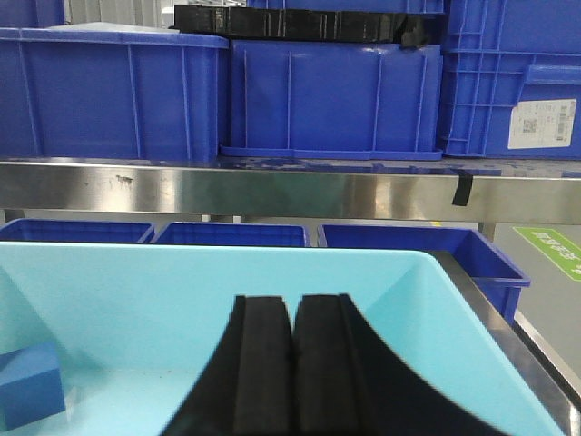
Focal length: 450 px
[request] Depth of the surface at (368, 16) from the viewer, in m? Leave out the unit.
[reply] 0.674
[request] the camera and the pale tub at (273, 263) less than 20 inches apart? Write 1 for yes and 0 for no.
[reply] 1
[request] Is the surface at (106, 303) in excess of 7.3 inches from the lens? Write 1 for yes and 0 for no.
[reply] 1
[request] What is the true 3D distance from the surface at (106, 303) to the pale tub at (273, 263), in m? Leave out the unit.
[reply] 0.125
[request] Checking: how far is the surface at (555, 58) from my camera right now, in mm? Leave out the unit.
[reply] 682
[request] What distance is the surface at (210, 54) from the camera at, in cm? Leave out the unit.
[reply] 58.4
